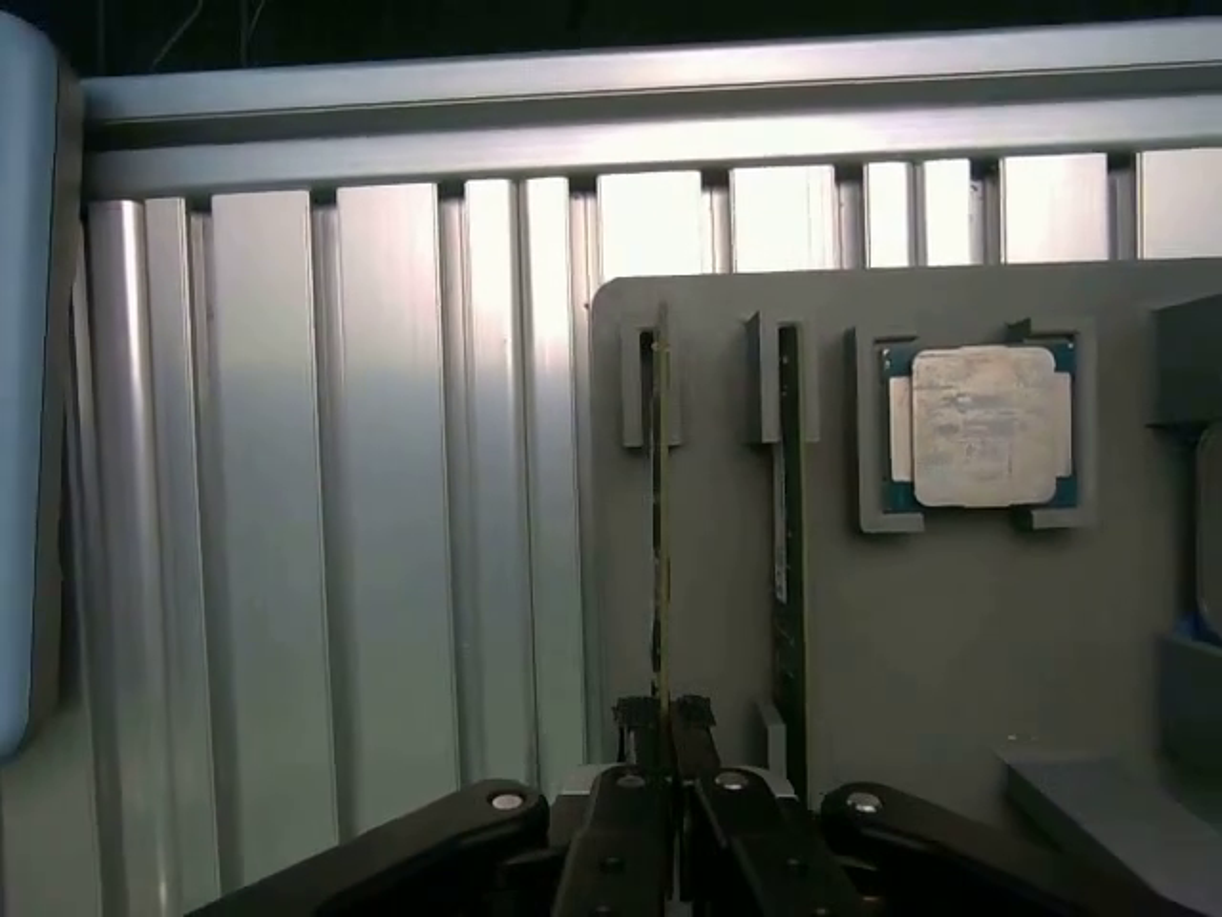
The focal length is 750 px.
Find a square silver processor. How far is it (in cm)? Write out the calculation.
Pixel: (990, 426)
Opposite edges: (982, 346), (985, 506)
Apparent span = sqrt((985 - 982)^2 + (506 - 346)^2) = 160 px
Actual span ≈ 4.3 cm
Depth = focal length * actual span / apparent span = 750 * 4.3 / 160 = 20.2 cm
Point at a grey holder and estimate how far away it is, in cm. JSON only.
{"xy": [917, 631], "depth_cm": 21.8}
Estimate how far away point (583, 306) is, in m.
0.229
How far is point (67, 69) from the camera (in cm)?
21.3
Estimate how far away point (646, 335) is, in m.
0.205
